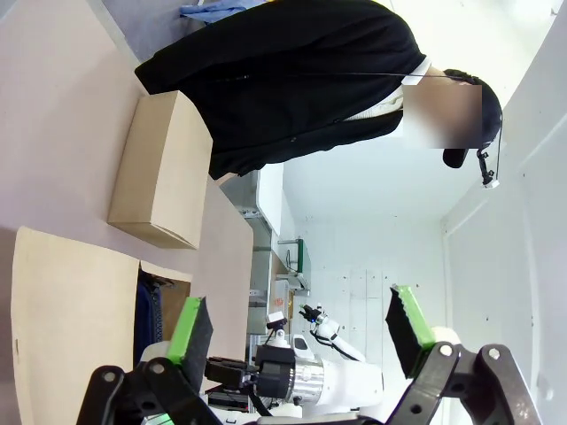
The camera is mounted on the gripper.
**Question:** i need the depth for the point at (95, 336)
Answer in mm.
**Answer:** Approximately 309 mm

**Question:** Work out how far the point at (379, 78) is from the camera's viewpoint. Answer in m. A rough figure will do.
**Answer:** Approximately 0.64 m

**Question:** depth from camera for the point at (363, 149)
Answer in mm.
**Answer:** Approximately 2951 mm

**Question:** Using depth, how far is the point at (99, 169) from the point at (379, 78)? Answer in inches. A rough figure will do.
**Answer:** Approximately 23 in

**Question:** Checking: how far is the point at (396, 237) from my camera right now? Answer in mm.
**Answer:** Approximately 3792 mm

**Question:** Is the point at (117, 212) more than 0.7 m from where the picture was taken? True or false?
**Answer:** False

